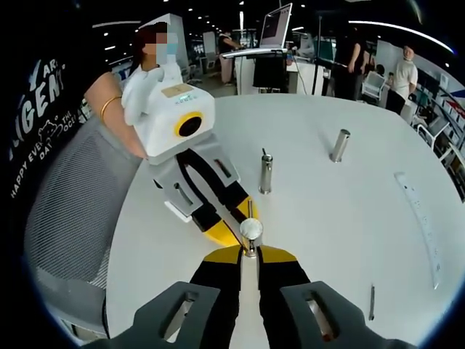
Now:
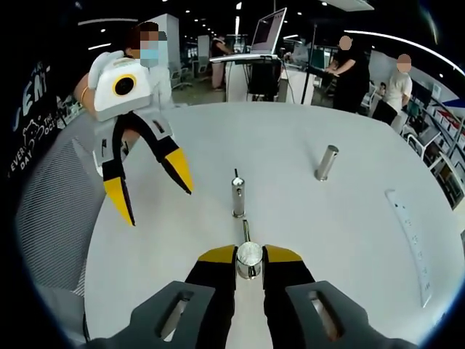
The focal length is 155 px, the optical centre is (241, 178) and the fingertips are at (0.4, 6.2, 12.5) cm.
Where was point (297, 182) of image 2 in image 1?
[314, 164]
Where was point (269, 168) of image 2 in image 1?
[288, 151]
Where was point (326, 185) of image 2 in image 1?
[340, 167]
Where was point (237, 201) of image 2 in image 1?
[265, 177]
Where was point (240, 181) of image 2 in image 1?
[270, 157]
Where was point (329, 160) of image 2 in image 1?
[342, 142]
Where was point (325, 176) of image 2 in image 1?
[339, 158]
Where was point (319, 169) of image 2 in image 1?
[333, 153]
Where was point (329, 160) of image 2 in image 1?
[342, 143]
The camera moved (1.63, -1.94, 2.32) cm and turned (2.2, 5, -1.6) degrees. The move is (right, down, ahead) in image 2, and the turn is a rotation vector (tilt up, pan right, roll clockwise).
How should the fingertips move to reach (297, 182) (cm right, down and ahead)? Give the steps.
Same point in image 1: (314, 164)
Lens distortion: too large to triangulate
Depth by eye ~ 24.2 cm
Right of the camera ~ 9.1 cm
Down from the camera ~ 0.8 cm
Offset = (right, down, depth) - fingertips = (9.1, 0.8, 24.2) - (0.4, 6.2, 12.5) = (8.7, -5.4, 11.7) cm
Between the fingers? no
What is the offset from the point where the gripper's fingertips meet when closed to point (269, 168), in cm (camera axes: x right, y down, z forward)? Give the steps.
Same point in image 1: (288, 151)
Lens distortion: small
Without the rotation = (288, 151) rotated by (-2.2, -5, 1.6) degrees = (274, 159)
Shift in y = 159 - 168 = -9 px, too small to triangulate
Depth by eye ~ 26.4 cm
Right of the camera = (x - centre x) * depth / focal length = (269 - 241) * 26.4 / 155 = 4.8 cm
Down from the camera = (y - centre y) * depth / focal length = (168 - 178) * 26.4 / 155 = -1.7 cm
Offset = (right, down, depth) - fingertips = (4.8, -1.7, 26.4) - (0.4, 6.2, 12.5) = (4.4, -7.9, 13.9) cm
Between the fingers? no
